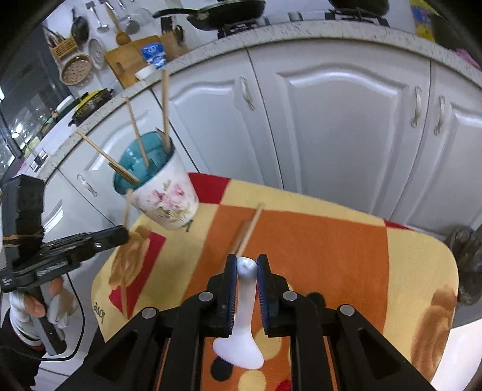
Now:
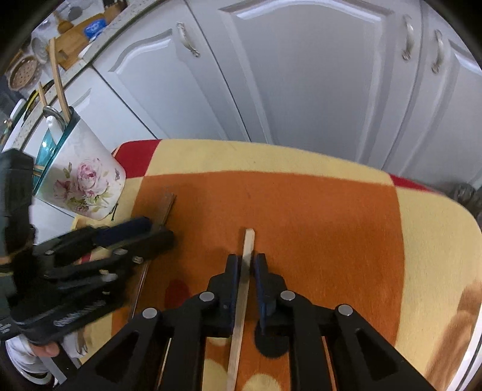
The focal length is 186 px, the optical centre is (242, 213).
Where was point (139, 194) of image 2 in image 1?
[215, 217]
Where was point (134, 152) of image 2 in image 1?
[205, 183]
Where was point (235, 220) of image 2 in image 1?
[291, 241]
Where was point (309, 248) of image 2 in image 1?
[333, 258]
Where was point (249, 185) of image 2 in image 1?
[300, 221]
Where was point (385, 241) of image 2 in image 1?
[376, 257]
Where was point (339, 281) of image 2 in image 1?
[349, 277]
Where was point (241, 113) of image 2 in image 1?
[279, 163]
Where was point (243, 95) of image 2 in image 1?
[284, 149]
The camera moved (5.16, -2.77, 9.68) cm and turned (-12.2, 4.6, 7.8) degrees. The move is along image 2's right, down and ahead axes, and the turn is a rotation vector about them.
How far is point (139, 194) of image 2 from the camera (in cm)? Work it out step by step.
Same point in image 1: (215, 217)
Lens distortion: too large to triangulate
Estimated depth ~ 19.7 cm
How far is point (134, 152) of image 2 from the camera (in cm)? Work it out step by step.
Same point in image 1: (205, 183)
Lens distortion: too large to triangulate
Estimated depth ~ 24.4 cm
